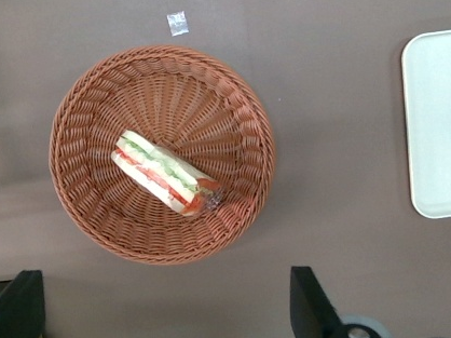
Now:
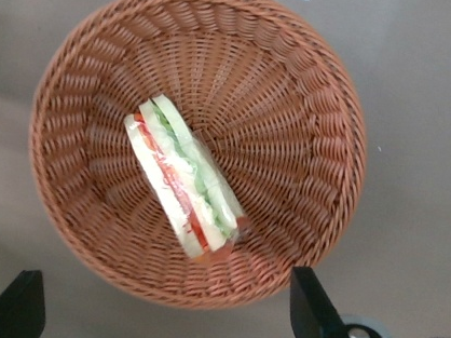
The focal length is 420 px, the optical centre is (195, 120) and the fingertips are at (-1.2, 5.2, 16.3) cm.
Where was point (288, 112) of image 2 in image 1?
[209, 104]
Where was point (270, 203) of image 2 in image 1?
[227, 166]
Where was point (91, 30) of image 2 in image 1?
[65, 112]
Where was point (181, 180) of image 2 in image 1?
[157, 173]
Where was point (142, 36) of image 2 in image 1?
[98, 100]
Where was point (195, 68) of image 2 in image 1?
[139, 104]
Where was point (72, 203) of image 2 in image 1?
[103, 225]
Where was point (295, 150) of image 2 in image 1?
[225, 125]
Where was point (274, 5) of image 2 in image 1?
[164, 47]
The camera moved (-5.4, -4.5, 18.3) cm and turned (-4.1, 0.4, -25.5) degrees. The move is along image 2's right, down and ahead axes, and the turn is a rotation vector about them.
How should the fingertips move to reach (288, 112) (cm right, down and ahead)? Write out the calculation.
Same point in image 1: (209, 104)
Lens distortion: small
Without the rotation = (209, 104) rotated by (4.1, -0.4, 25.5) degrees = (218, 82)
Shift in x = 218 - 288 = -70 px
Pixels from centre = 218 - 195 = 23 px
Depth = (focal length * move right - pixels from centre * move ahead) / shift = (420 * (-5.4) - 23 * 18.3) / (-70) = (-2268 - 420.9) / (-70) = -2688.9 / (-70) = 38.4 cm
Right of the camera = (x - centre x) * depth / focal length = (288 - 195) * 38.4 / 420 = 8.5 cm
Down from the camera = (y - centre y) * depth / focal length = (112 - 120) * 38.4 / 420 = -0.7 cm
From the fingertips = (right, down, depth) - fingertips = (8.5, -0.7, 38.4) - (-1.2, 5.2, 16.3) = (9.7, -5.9, 22.1) cm
Between the fingers? no
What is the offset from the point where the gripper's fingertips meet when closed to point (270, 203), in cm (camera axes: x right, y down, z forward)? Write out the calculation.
Same point in image 1: (227, 166)
Lens distortion: small
Without the rotation = (227, 166) rotated by (4.1, -0.4, 25.5) degrees = (208, 145)
Shift in x = 208 - 270 = -62 px
Pixels from centre = 208 - 195 = 13 px
Depth = (focal length * move right - pixels from centre * move ahead) / shift = (420 * (-5.4) - 13 * 18.3) / (-62) = (-2268 - 237.9) / (-62) = -2505.9 / (-62) = 40.4 cm
Right of the camera = (x - centre x) * depth / focal length = (270 - 195) * 40.4 / 420 = 7.2 cm
Down from the camera = (y - centre y) * depth / focal length = (203 - 120) * 40.4 / 420 = 8.0 cm
From the fingertips = (right, down, depth) - fingertips = (7.2, 8.0, 40.4) - (-1.2, 5.2, 16.3) = (8.4, 2.8, 24.1) cm
Between the fingers? no
